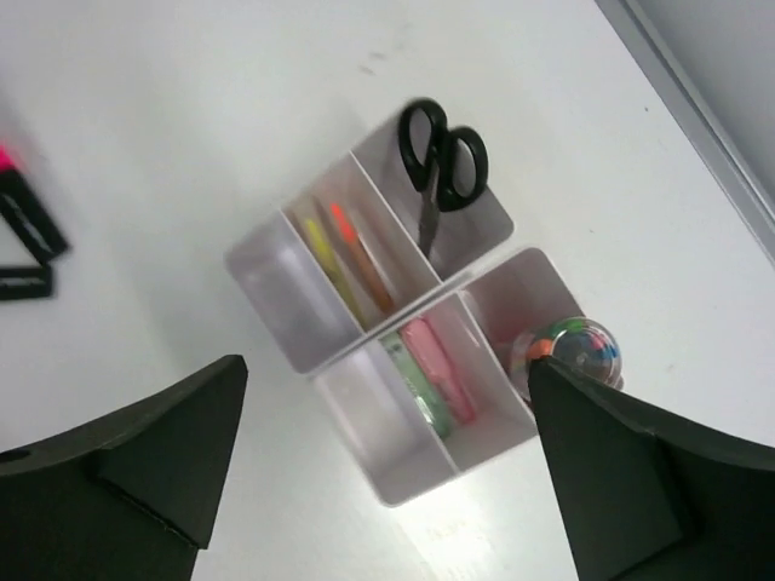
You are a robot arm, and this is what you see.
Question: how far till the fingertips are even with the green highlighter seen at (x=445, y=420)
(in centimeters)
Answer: 8.3

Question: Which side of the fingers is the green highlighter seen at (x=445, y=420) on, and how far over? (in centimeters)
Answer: right by 4.0

